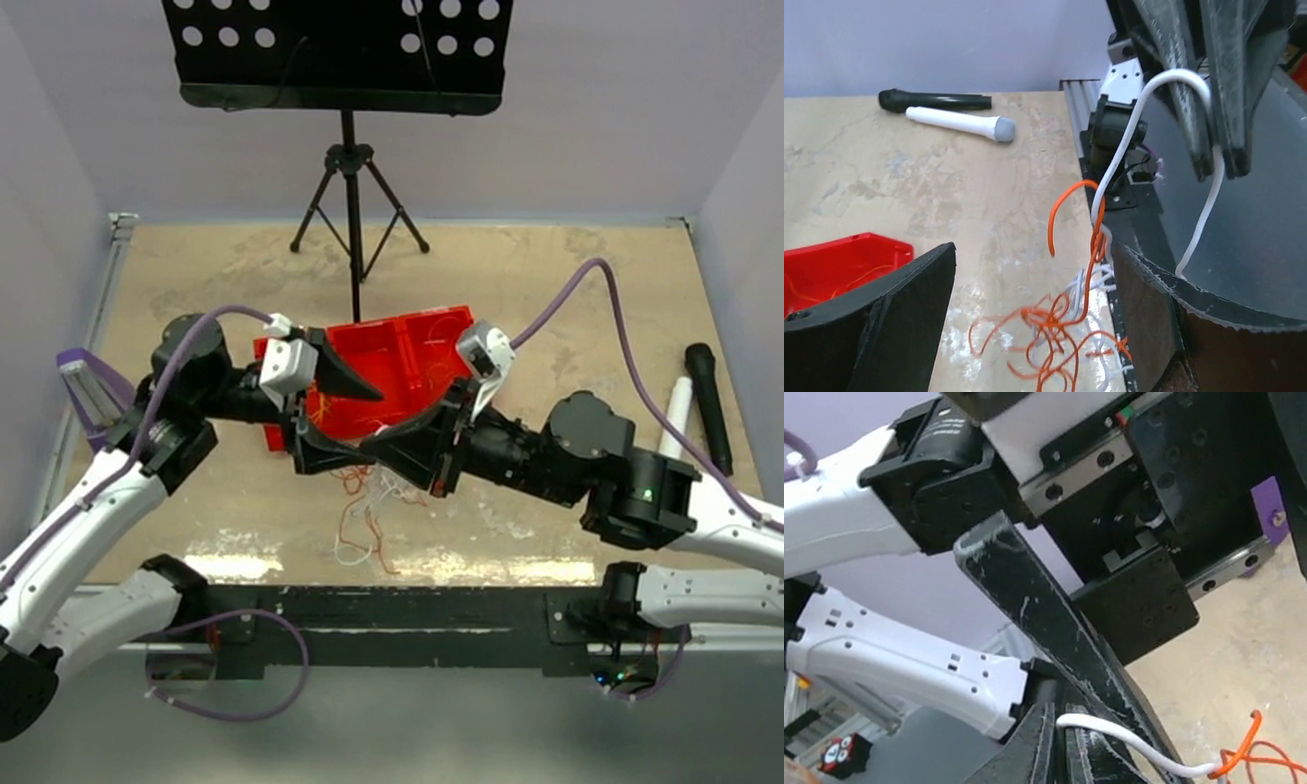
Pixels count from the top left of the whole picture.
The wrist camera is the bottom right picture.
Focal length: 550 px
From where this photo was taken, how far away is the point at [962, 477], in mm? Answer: 262
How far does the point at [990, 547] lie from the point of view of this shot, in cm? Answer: 17.2
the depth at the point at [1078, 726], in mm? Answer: 120
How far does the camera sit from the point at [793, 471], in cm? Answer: 34.1
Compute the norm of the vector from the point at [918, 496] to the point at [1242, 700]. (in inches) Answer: 15.6
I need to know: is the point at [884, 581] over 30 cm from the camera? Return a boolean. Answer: true
